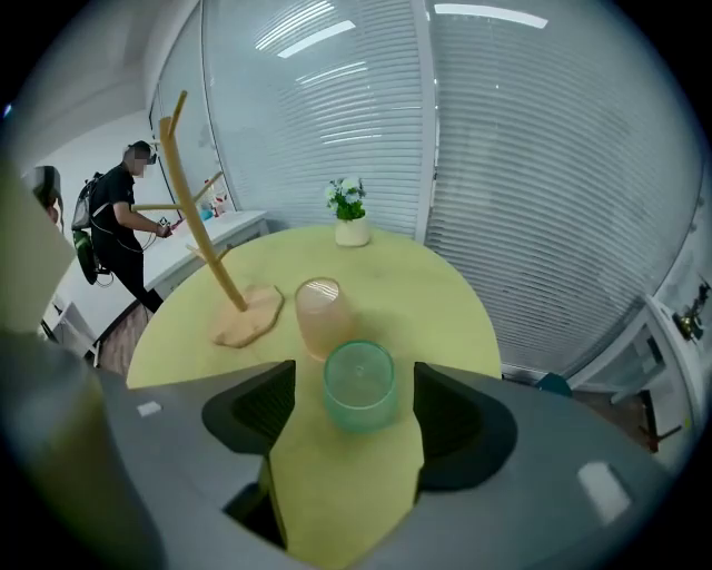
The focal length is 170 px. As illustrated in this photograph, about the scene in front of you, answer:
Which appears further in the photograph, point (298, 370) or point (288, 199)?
point (288, 199)

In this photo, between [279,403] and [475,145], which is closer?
[279,403]

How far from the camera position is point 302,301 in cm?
17.6

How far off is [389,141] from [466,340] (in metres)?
0.53

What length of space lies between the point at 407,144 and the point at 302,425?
626 mm

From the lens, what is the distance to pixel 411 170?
42.6cm

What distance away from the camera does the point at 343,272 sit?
36.8 cm

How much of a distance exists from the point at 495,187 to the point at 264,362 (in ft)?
2.07

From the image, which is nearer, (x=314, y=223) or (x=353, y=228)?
(x=353, y=228)

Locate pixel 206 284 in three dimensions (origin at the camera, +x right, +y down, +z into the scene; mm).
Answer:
(-406, 7, 371)

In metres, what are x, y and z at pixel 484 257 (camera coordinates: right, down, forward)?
(0.415, -0.077, 0.459)

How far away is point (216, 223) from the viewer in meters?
0.71

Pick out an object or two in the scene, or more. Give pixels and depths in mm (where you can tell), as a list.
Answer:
- translucent orange cup (320, 316): 168 mm
- round yellow-green desk (445, 300): 279 mm
- mug tree (199, 235)
- green cup (359, 383)

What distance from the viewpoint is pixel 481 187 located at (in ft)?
1.16

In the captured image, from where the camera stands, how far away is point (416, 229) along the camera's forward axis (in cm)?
50.4

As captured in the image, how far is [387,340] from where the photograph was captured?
230 millimetres

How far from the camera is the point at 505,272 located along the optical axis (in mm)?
443

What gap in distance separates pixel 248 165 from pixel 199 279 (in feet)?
2.07
